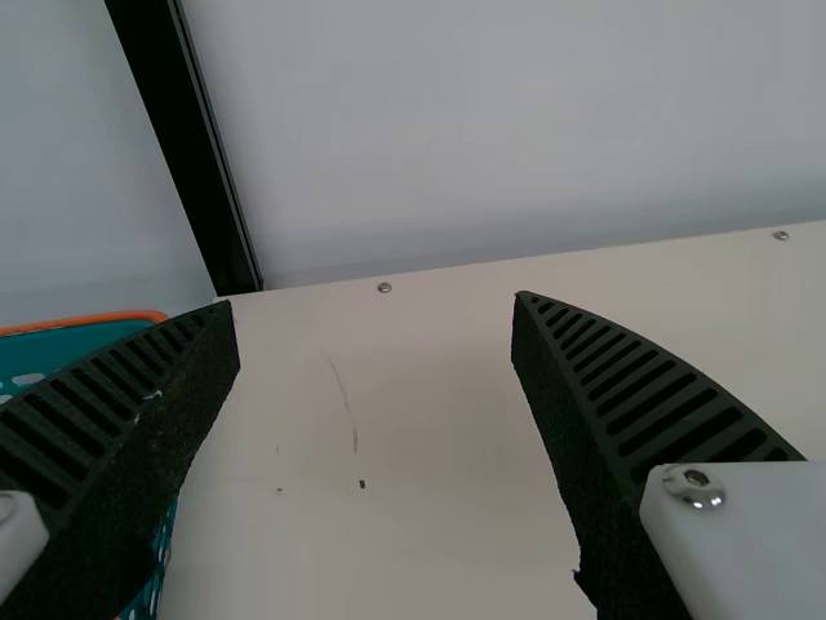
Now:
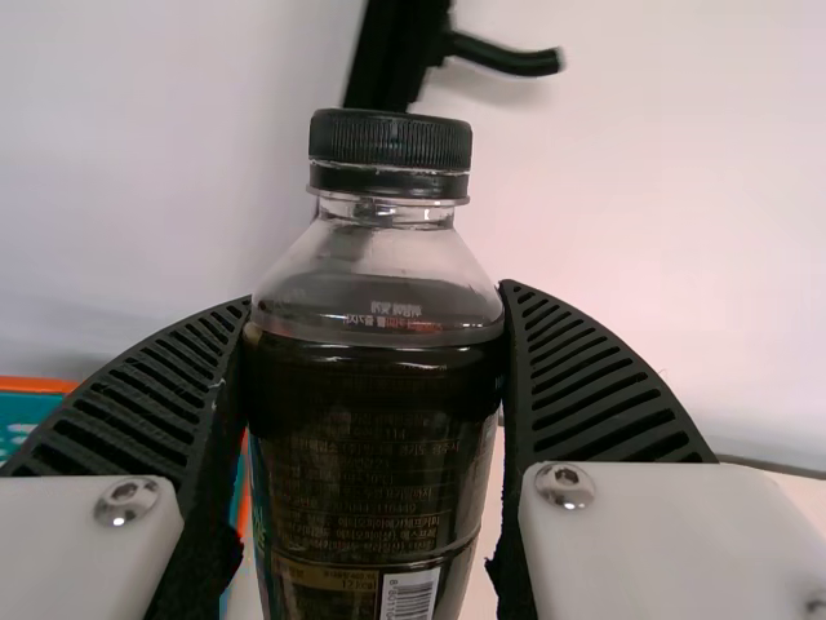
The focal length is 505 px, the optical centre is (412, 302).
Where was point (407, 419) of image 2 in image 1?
moved
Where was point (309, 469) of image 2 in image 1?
moved
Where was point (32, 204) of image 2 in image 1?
out of view
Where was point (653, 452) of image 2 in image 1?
on the gripper
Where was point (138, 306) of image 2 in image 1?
[58, 256]
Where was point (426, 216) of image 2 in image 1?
out of view
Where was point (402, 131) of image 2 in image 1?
moved
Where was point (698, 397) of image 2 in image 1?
[650, 163]
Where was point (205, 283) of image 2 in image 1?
[99, 204]
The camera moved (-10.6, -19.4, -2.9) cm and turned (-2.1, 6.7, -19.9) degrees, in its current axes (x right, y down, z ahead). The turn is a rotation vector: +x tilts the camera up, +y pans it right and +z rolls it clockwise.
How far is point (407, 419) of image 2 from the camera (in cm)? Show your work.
In image 1: it moved, so can't triangulate
Estimated depth ~ 9.7 cm
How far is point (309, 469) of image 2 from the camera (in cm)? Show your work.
In image 1: it moved, so can't triangulate
Estimated depth ~ 10.1 cm
